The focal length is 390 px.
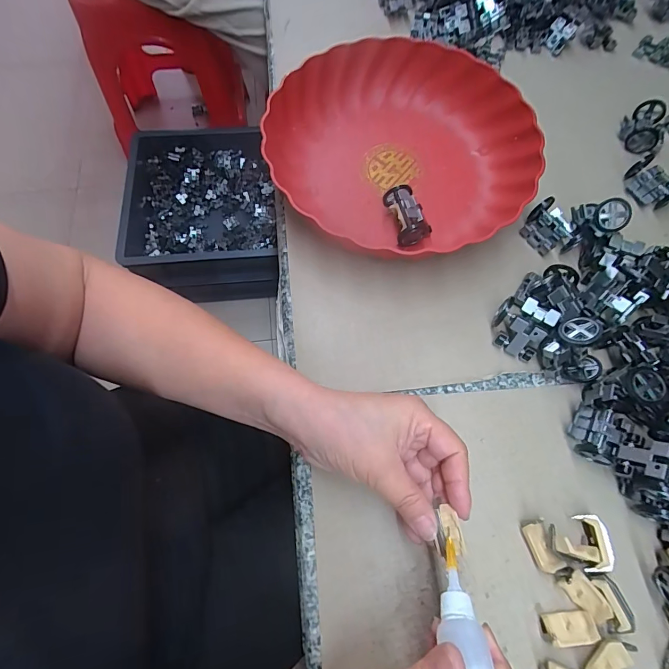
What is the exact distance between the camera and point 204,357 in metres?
0.273

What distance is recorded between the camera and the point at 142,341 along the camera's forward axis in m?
0.273

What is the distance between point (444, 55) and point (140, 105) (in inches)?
67.23

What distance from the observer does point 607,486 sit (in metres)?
0.293

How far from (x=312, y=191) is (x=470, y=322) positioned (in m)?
0.198

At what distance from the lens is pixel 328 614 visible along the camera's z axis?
0.851 ft

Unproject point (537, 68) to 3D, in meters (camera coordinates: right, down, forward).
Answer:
(0.247, -0.323, 0.478)

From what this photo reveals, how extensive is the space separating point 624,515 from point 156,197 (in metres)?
1.279

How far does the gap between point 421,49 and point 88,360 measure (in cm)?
43.0

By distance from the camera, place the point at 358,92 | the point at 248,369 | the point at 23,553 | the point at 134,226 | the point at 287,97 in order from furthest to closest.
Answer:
the point at 134,226 → the point at 358,92 → the point at 287,97 → the point at 248,369 → the point at 23,553

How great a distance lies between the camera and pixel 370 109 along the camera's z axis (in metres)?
0.433

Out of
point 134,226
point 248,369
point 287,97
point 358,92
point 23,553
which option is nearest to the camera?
point 23,553

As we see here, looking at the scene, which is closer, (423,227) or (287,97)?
(423,227)

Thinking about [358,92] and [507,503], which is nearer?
[507,503]

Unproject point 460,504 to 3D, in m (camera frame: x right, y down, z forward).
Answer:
(0.078, 0.105, 0.241)

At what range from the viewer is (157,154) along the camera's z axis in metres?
1.157

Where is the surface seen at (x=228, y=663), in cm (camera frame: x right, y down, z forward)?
(-8.6, 26.8, 31.7)

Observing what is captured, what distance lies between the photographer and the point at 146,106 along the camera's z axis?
165.1cm

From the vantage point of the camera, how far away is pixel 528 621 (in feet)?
0.857

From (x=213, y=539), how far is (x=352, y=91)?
0.480 meters

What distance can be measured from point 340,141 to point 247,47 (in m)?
0.869

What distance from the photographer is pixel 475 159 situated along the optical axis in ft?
1.338
